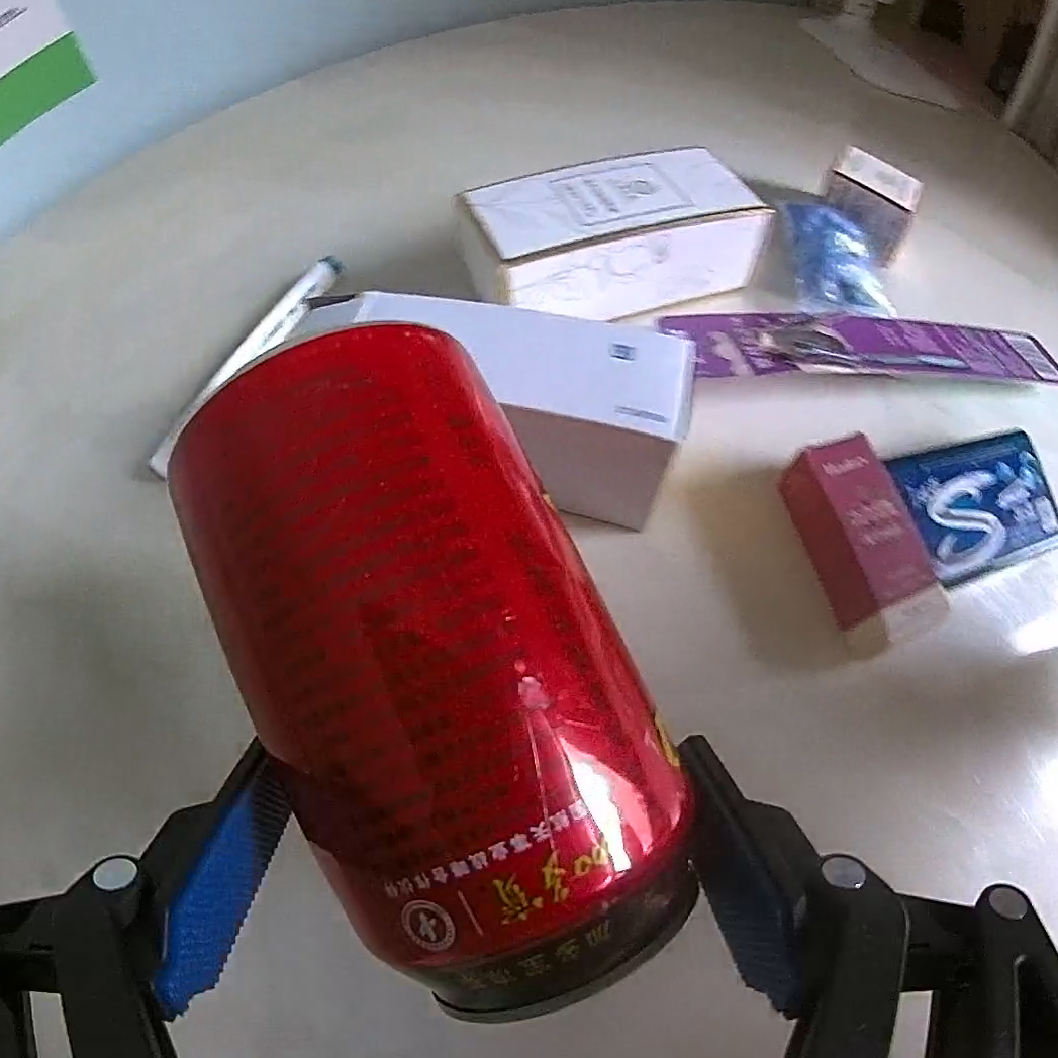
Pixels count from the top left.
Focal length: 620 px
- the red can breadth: 6 cm.
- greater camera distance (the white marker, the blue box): The white marker.
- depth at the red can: 8 cm.
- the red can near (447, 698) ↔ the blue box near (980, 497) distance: 22 cm.
